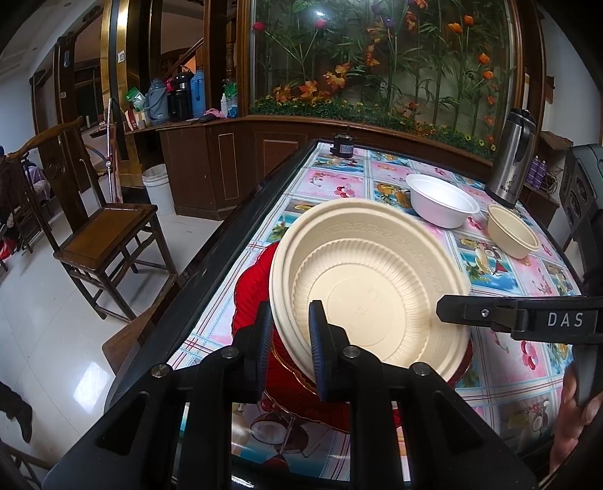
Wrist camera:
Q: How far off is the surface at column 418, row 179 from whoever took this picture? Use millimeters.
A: 391 mm.
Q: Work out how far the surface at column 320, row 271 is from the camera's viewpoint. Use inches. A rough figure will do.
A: 7 in.
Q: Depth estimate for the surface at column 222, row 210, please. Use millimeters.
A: 1645 mm.
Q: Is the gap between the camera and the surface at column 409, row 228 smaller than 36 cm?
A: Yes.
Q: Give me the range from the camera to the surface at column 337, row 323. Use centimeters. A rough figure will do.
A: 16 cm.
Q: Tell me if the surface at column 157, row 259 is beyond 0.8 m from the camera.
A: Yes.
